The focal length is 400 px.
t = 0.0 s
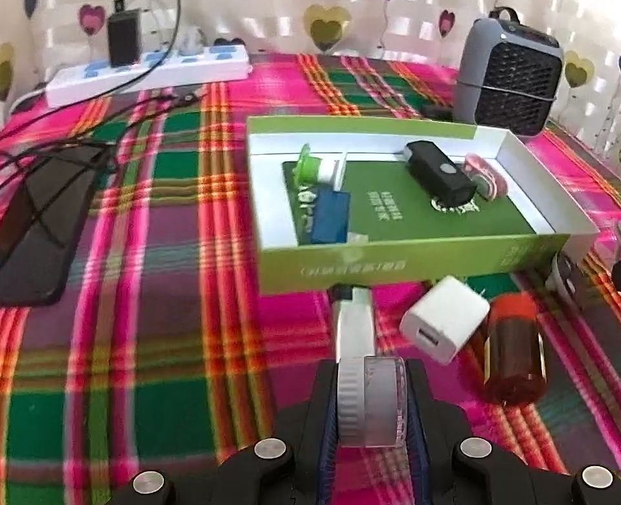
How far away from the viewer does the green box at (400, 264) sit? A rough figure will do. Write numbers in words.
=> Twenty-two centimetres.
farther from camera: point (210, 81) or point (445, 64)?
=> Point (445, 64).
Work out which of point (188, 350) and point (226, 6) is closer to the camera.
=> Point (188, 350).
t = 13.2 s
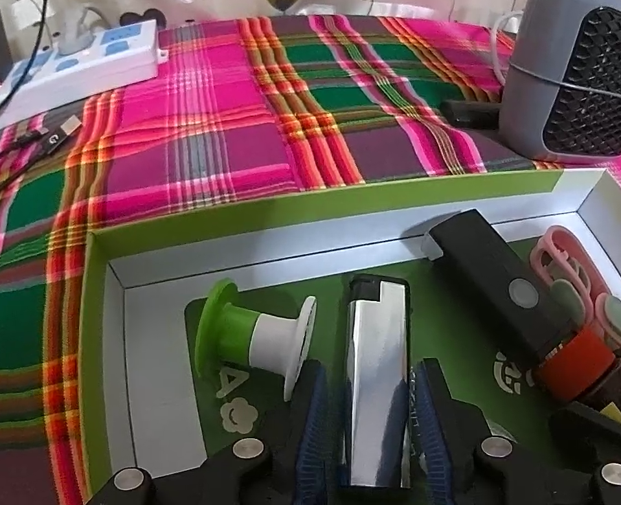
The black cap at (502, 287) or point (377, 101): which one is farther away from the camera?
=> Point (377, 101).
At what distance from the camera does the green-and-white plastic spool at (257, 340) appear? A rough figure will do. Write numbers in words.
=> Eleven centimetres.
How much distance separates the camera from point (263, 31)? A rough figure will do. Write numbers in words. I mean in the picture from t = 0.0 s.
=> Fifty centimetres.
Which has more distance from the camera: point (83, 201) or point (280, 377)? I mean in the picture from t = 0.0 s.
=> Point (83, 201).
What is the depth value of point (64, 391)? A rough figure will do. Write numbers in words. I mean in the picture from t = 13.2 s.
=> Twelve centimetres.
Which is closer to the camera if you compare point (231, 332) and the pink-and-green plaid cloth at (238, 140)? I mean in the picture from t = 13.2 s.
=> Point (231, 332).
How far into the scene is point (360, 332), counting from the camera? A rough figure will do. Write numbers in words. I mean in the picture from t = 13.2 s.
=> Thirteen centimetres.
